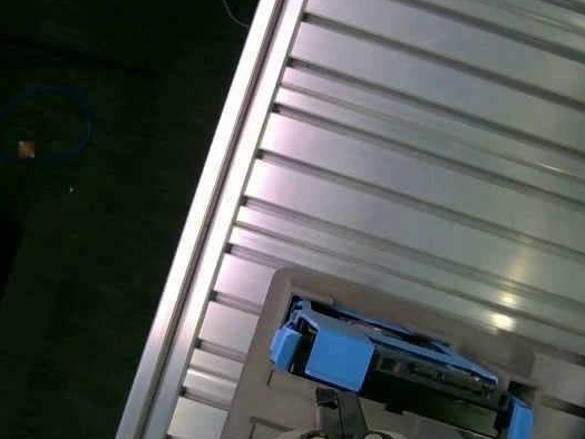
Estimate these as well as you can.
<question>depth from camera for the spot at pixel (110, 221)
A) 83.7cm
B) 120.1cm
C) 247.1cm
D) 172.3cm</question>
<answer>B) 120.1cm</answer>
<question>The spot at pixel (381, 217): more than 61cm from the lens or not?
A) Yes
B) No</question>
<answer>B) No</answer>
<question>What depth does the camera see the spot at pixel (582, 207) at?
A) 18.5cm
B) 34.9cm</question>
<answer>B) 34.9cm</answer>
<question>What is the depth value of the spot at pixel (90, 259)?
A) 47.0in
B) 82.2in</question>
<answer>A) 47.0in</answer>
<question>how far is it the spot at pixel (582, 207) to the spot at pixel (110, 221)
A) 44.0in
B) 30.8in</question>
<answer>A) 44.0in</answer>
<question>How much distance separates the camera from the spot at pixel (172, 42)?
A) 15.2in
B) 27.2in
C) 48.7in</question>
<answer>C) 48.7in</answer>
